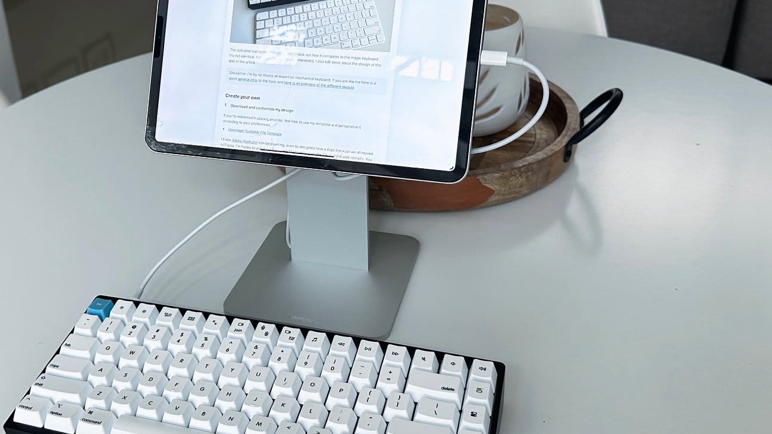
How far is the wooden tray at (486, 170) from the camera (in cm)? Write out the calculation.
Opposite edges: (413, 211), (616, 87)
Real size ≈ 26.6 cm
Size in pixels = √((616 - 413)² + (211 - 87)²) = 238 px
Focal length ≈ 820 px
Distance from the camera = focal length × real size / size in pixels = 820 × 26.6 / 238 = 91.6 cm
